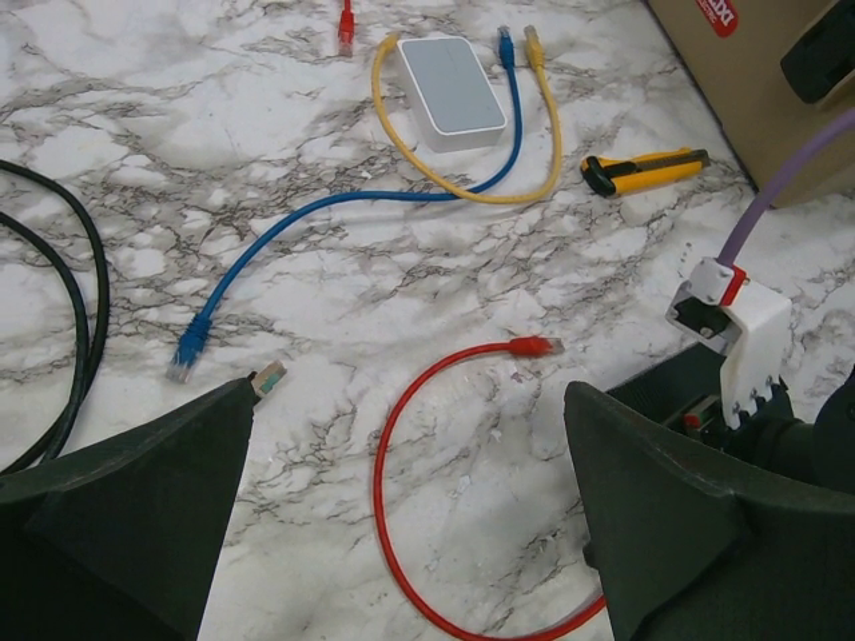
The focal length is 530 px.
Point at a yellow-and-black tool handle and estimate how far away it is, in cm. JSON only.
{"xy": [645, 172], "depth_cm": 47.4}
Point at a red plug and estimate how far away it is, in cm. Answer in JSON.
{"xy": [345, 26], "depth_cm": 45.5}
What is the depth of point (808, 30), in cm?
42.0
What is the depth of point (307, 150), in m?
0.409
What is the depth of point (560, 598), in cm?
33.8
